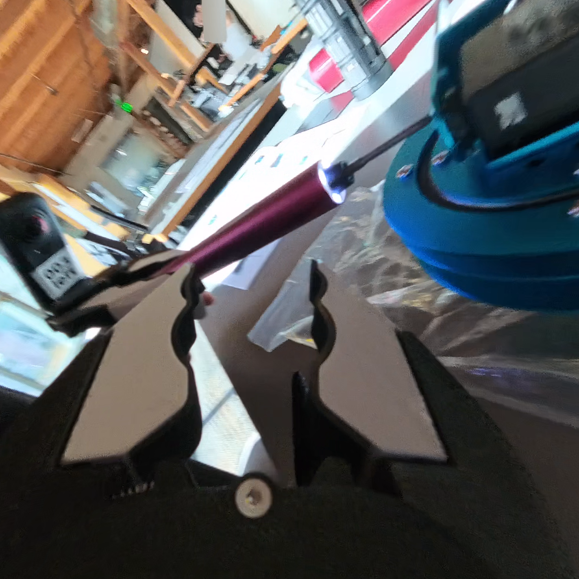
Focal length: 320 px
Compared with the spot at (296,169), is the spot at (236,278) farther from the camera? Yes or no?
No
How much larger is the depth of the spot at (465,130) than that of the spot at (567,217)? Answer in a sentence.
The depth offset of the spot at (465,130) relative to the spot at (567,217) is 0.020 m.
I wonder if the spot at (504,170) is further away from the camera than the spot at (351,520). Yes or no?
Yes
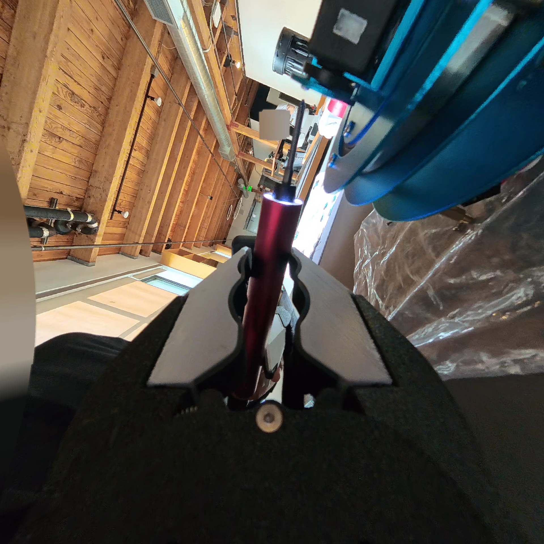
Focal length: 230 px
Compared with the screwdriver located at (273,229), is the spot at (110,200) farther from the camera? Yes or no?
Yes
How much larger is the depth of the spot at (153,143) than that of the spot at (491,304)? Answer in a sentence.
The depth offset of the spot at (153,143) relative to the spot at (491,304) is 4.227 m.
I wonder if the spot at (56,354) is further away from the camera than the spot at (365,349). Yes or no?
Yes
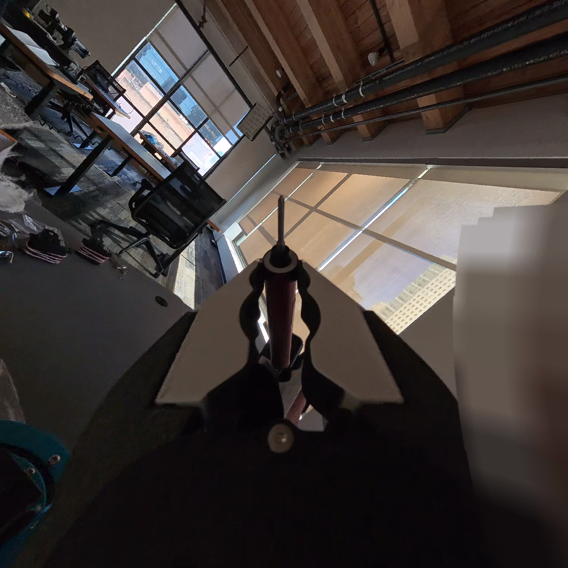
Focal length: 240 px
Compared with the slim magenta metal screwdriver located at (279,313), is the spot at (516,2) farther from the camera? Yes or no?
Yes
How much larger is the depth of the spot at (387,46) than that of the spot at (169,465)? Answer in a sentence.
The depth offset of the spot at (387,46) relative to the spot at (169,465) is 2.514 m.
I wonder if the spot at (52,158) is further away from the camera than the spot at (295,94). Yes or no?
No
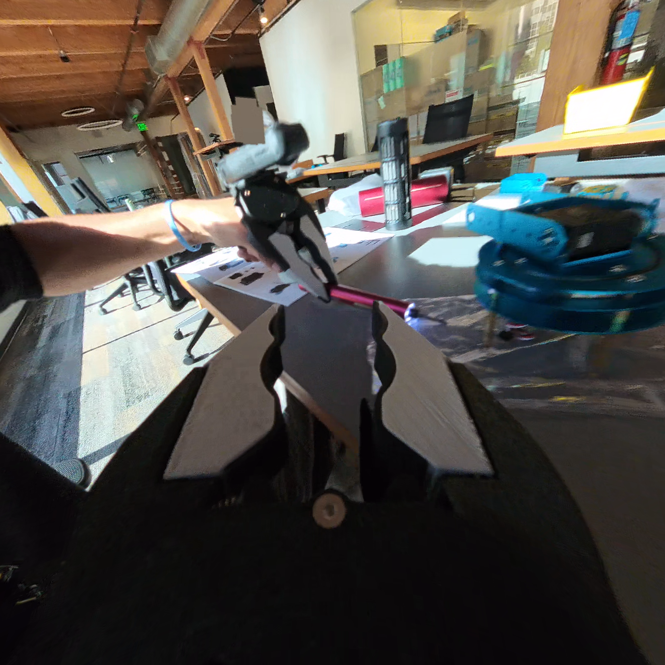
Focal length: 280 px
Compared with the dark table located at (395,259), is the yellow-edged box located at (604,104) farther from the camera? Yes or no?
Yes
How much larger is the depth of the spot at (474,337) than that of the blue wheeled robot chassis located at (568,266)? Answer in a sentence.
The depth offset of the spot at (474,337) relative to the blue wheeled robot chassis located at (568,266) is 0.071 m.
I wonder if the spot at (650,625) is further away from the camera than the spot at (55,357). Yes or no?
No
